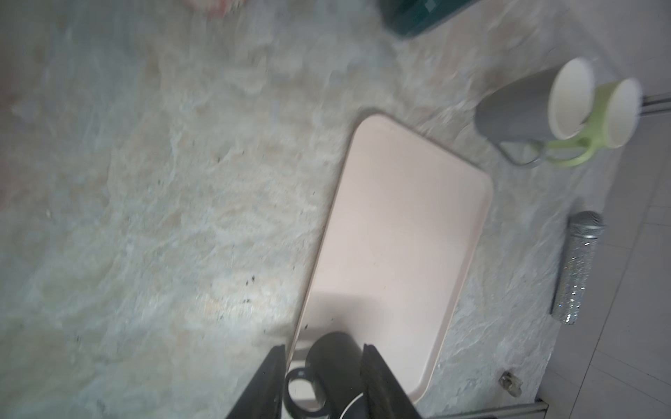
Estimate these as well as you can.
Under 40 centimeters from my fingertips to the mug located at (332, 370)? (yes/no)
Yes.
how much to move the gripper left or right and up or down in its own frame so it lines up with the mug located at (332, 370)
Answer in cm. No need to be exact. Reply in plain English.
The in-plane displacement from the gripper axis to the mug located at (332, 370) amounts to 1 centimeter right and 18 centimeters down.
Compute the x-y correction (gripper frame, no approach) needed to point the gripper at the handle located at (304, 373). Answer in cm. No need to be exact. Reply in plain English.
The gripper should go 2 centimeters left and 21 centimeters down.
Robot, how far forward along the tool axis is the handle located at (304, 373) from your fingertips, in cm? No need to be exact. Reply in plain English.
Estimated 13 centimeters.
